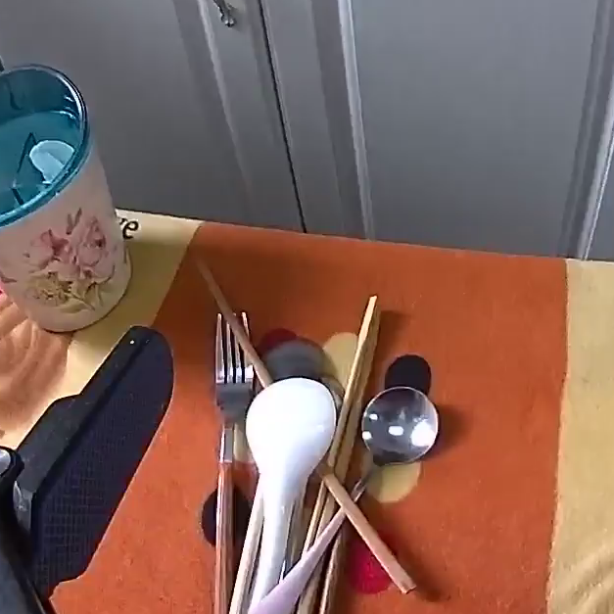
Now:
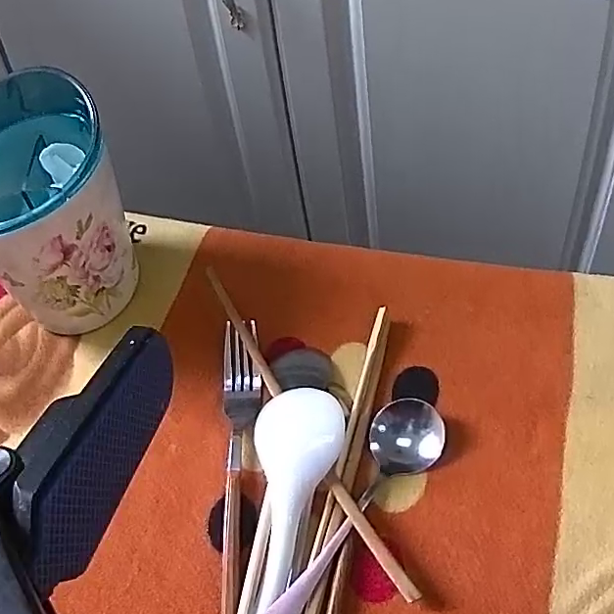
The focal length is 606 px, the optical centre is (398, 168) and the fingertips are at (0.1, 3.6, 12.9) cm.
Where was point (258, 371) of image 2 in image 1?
[249, 363]
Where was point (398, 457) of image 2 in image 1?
[390, 446]
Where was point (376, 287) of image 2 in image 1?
[368, 276]
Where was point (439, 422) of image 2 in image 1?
[431, 410]
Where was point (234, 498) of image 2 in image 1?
[227, 491]
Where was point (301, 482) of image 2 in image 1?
[293, 473]
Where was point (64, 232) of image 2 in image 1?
[54, 227]
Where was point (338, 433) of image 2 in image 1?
[330, 422]
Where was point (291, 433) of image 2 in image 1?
[283, 424]
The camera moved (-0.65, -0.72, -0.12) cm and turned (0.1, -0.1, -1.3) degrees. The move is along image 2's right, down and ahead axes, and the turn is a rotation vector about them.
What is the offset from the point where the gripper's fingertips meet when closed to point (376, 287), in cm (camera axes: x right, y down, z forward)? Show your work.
Match in image 1: (368, 276)
Lens distortion: small
With the camera's turn undone = (368, 276) rotated by (-0.1, 0.1, 1.3) degrees = (367, 276)
Parallax in y = 276 - 287 = -11 px
Pixels from centre = 276 - 168 = 108 px
Depth = (focal length * move down - pixels from centre * move ahead) / parallax = (606 * (-0.72) - 108 * (-0.12)) / (-11) = (-436.32 - (-12.96)) / (-11) = -423.36 / (-11) = 38.5 cm
Right of the camera = (x - centre x) * depth / focal length = (376 - 398) * 38.5 / 606 = -1.4 cm
Down from the camera = (y - centre y) * depth / focal length = (287 - 168) * 38.5 / 606 = 7.6 cm
Offset = (right, down, depth) - fingertips = (-1.4, 7.6, 38.5) - (0.1, 3.6, 12.9) = (-1.5, 4.0, 25.6) cm
Would the fingertips close on that exact spot? no
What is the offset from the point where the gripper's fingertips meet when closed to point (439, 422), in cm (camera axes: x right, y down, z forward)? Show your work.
Match in image 1: (431, 410)
Lens distortion: too large to triangulate
Depth: about 30.0 cm
Right of the camera: about 2.2 cm
Down from the camera: about 13.4 cm
Offset = (right, down, depth) - fingertips = (2.2, 13.4, 30.0) - (0.1, 3.6, 12.9) = (2.1, 9.8, 17.1) cm
Would the fingertips close on that exact spot? no
